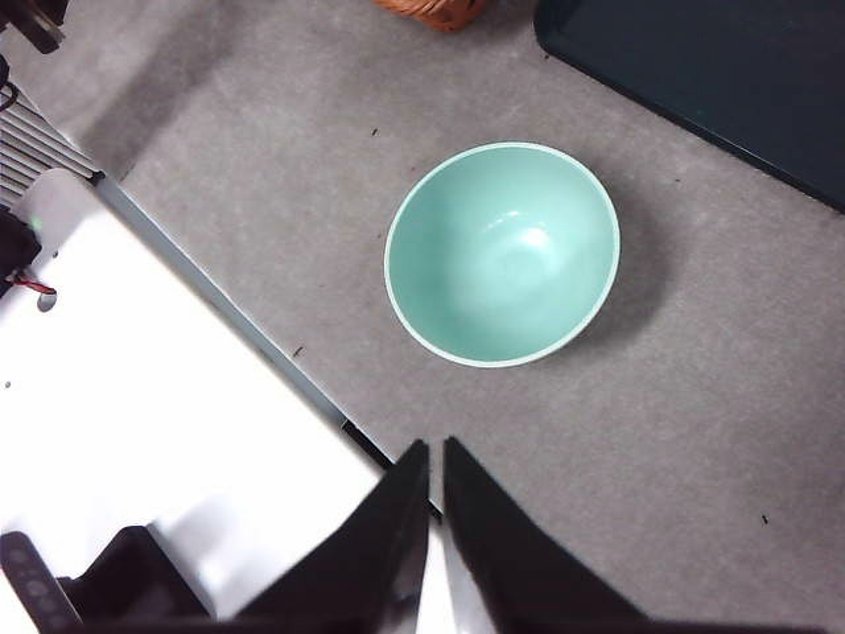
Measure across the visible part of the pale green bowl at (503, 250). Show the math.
True span ≈ 11.6 cm
Edge pixels: (384, 254), (618, 254)
Span in pixels = 618 − 384 = 234 px
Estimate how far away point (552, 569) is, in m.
0.075
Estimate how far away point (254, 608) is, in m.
0.068
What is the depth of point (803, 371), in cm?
29.1
